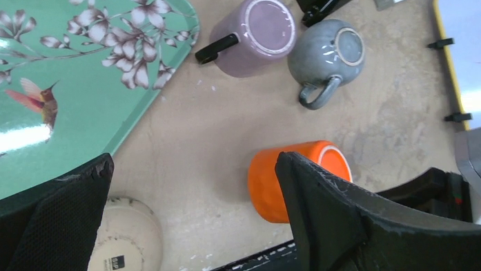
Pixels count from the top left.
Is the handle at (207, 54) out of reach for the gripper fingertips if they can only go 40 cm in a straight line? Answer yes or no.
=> No
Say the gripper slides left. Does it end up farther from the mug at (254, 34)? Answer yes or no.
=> Yes
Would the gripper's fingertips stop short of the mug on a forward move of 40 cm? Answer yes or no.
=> No
